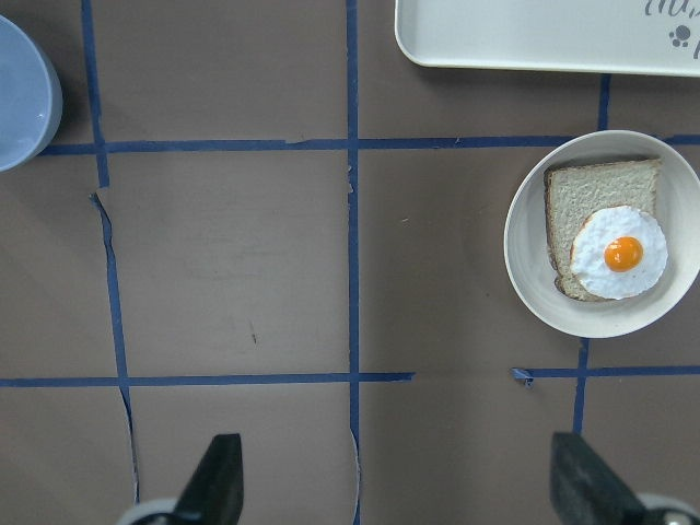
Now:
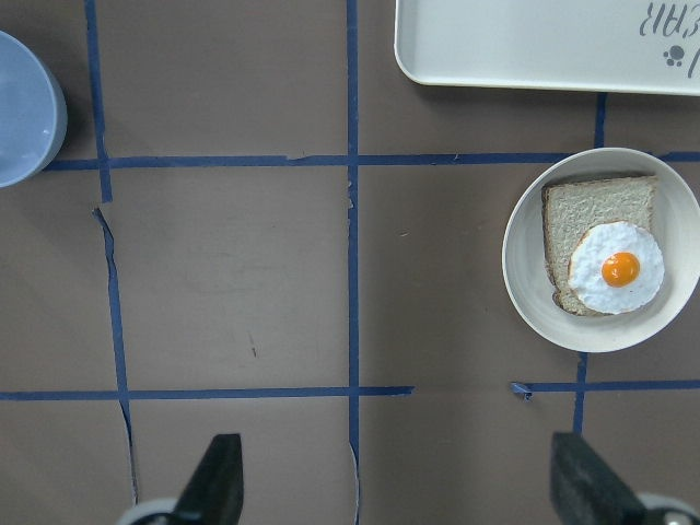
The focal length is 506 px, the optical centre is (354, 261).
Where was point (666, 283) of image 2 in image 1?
[669, 268]
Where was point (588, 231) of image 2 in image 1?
[591, 215]
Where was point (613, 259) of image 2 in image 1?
[616, 244]
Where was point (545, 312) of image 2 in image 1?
[546, 297]
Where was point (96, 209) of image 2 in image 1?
[94, 194]
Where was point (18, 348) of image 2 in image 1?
[17, 335]
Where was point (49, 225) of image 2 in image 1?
[46, 211]
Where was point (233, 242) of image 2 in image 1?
[232, 227]
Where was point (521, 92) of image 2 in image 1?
[523, 74]
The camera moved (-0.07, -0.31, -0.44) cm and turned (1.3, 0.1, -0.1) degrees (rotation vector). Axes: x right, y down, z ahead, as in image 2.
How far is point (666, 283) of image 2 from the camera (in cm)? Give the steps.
Match in image 1: (669, 268)
Lens distortion: small
With the camera's turn undone = (669, 268) rotated by (-1.3, -0.1, 0.1) degrees = (668, 280)
Shift in y = 280 - 283 = -3 px, too small to triangulate
Estimated depth ≈ 50.9 cm
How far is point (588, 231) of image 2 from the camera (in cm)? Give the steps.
Match in image 1: (591, 215)
Lens distortion: small
With the camera's turn undone = (591, 215) rotated by (-1.3, -0.1, 0.1) degrees = (590, 227)
Shift in y = 227 - 231 = -4 px, too small to triangulate
Estimated depth ≈ 48.5 cm
